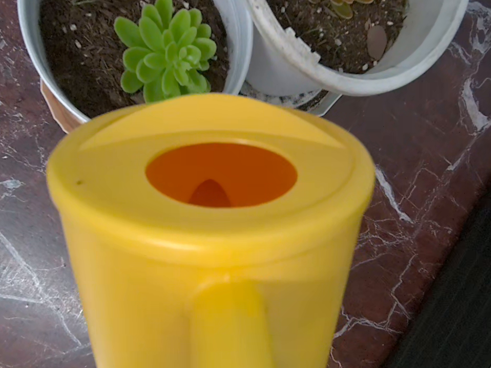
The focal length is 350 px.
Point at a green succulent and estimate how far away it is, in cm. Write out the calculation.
Position in the image: (171, 49)
Edge pixels: (124, 52), (209, 36)
Size in the image = √((209 − 124)² + (52 − 36)²) = 86 px
Physical size ≈ 5.2 cm
Distance = focal length × physical size ÷ size in the image = 350 × 5.2 ÷ 86 = 21.2 cm
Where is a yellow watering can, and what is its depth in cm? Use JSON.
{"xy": [150, 189], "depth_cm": 8.6}
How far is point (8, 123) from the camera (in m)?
0.294
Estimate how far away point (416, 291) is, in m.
0.440
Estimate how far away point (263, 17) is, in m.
0.198
